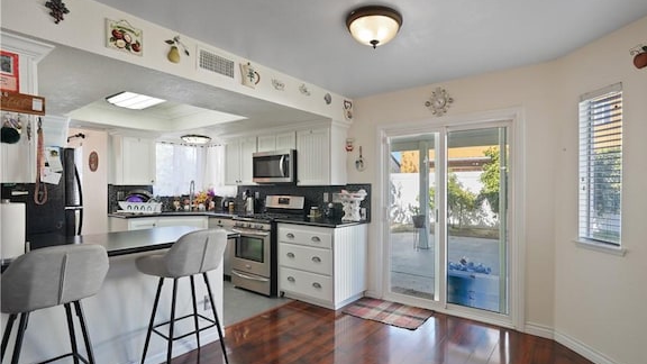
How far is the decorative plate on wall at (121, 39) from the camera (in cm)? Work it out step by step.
Endpoints: (105, 37), (143, 37)
Physical span ≈ 23.3 cm
Span in pixels = 143 - 105 = 38 px
Focal length ≈ 330 px
Distance = focal length × physical span / span in pixels = 330 × 23.3 / 38 = 202.3 cm
